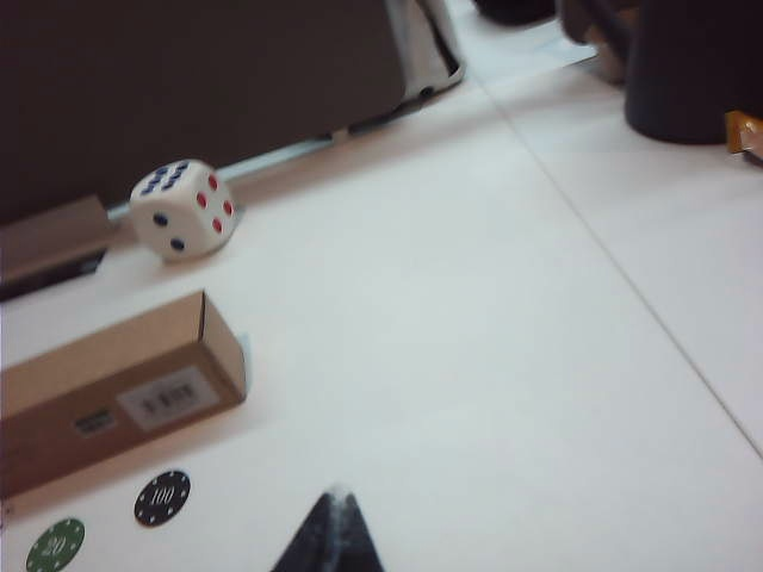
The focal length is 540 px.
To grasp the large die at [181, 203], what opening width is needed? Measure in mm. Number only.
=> 105
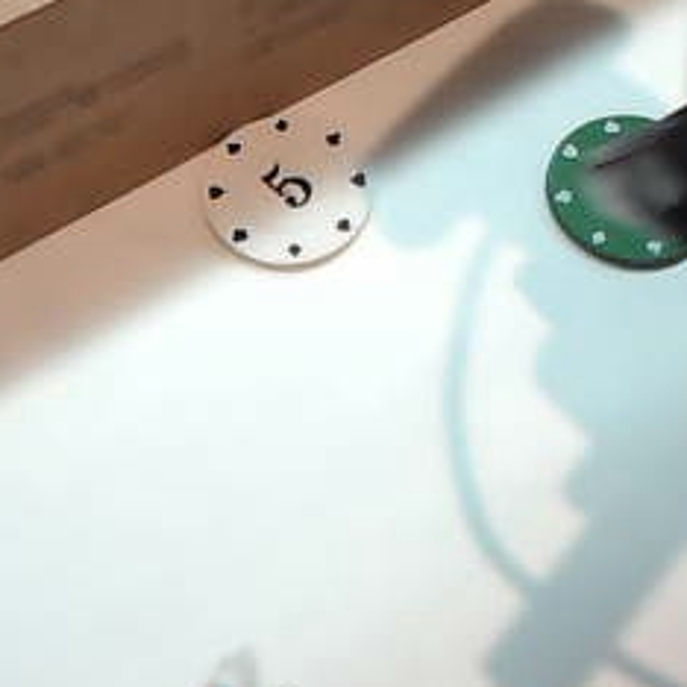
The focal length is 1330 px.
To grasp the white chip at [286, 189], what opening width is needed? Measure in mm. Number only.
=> 35
